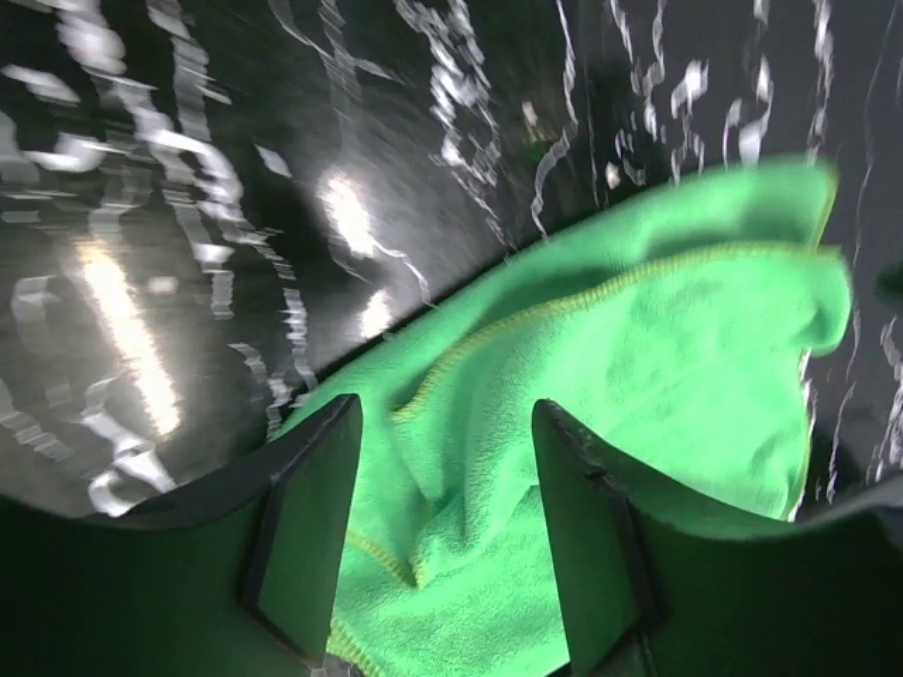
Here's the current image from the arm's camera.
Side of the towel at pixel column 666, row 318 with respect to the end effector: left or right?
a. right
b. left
a
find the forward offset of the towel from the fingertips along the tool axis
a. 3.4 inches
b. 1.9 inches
a
